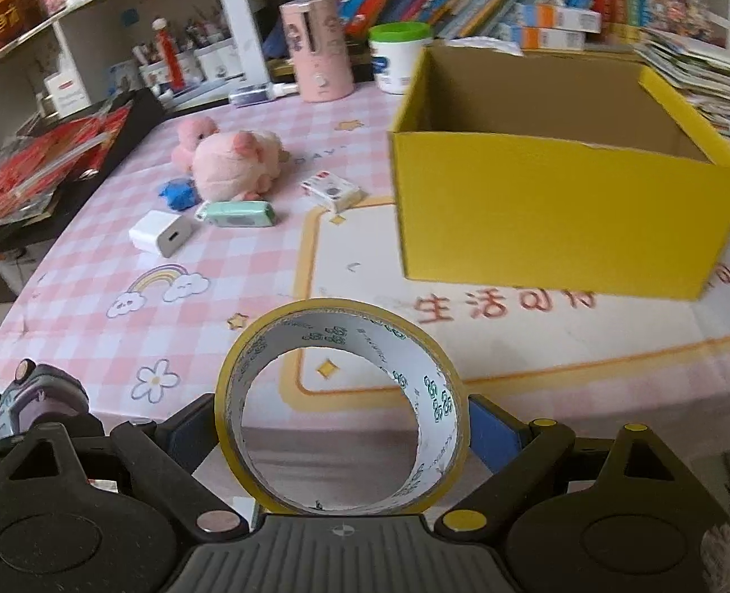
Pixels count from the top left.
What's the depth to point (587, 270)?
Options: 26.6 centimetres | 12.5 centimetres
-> 26.6 centimetres
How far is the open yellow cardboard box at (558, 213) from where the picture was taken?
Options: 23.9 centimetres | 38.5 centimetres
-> 23.9 centimetres
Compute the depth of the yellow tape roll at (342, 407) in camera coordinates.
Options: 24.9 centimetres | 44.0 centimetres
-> 24.9 centimetres
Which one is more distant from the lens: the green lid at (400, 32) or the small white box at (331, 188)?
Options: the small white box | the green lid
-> the green lid
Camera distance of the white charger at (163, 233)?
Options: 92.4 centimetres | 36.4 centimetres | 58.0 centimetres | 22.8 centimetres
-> 36.4 centimetres
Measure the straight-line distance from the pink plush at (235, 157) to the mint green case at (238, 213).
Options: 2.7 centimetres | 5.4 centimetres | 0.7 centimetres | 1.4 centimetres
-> 5.4 centimetres
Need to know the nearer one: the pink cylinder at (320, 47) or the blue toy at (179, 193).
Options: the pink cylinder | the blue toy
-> the blue toy
